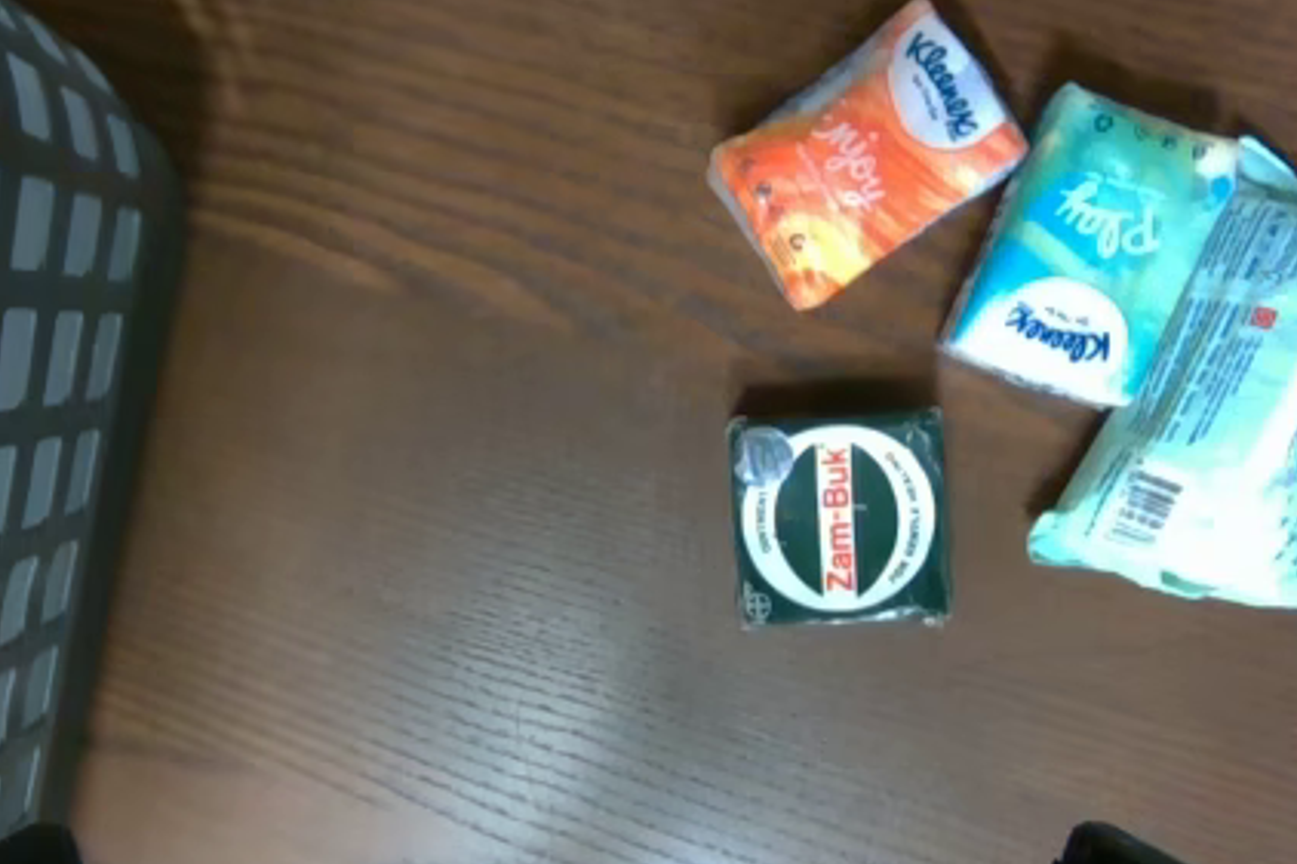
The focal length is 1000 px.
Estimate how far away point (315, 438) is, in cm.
34.5
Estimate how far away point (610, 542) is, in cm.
33.3
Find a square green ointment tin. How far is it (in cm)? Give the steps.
Pixel: (840, 481)
Edges: (736, 525), (945, 515)
Apparent size = √((945 - 736)² + (525 - 515)²) = 209 px
Real size ≈ 6.0 cm
Distance = focal length × real size / apparent size = 1000 × 6.0 / 209 = 28.7 cm
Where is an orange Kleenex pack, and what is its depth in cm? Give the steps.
Pixel: (895, 139)
Edges: (747, 233), (986, 71)
Apparent size = √((986 - 747)² + (233 - 71)²) = 289 px
Real size ≈ 7.5 cm
Distance = focal length × real size / apparent size = 1000 × 7.5 / 289 = 26.0 cm
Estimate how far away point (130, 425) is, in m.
0.34
